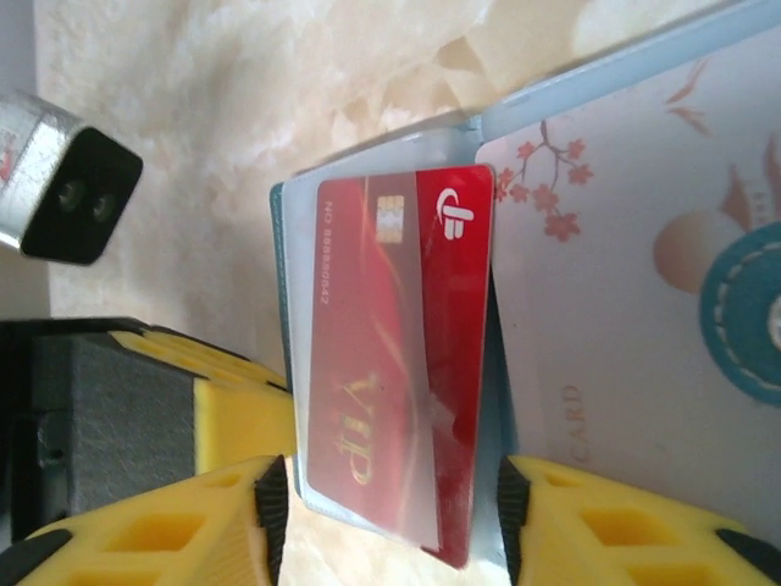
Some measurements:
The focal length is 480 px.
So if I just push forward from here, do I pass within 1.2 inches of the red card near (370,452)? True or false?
True.
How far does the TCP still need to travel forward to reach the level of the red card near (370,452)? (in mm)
21
